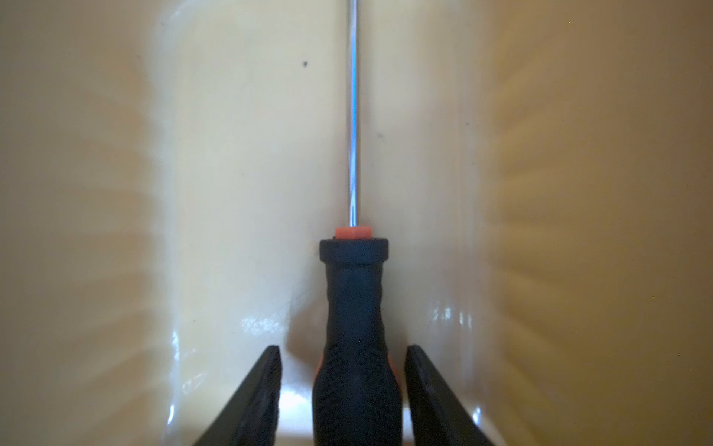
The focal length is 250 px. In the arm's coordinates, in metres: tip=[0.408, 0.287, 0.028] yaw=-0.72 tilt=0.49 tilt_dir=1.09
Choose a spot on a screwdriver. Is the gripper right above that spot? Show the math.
Screwdriver: at (357, 391)
Going straight down, the gripper lands at: (346, 359)
Gap right in the image ≈ 0.006 m
Gap up in the image ≈ 0.000 m
Image right, in the arm's axes = (cos(yaw), sin(yaw)) = (cos(-0.72), sin(-0.72)) = (0.752, -0.659)
Image up, in the arm's axes = (-sin(yaw), cos(yaw)) = (0.659, 0.752)
Move = gap right × image right + gap up × image up = 0.006 × (0.752, -0.659) + 0.000 × (0.659, 0.752) = (0.005, -0.004) m
Goal = tip + move = (0.408, 0.287) + (0.005, -0.004) = (0.413, 0.283) m
Length of the move = √(0.005² + (-0.004)²) = 0.006 m
Lined up (within 0.02 m)? 0.006 < 0.02, so yes
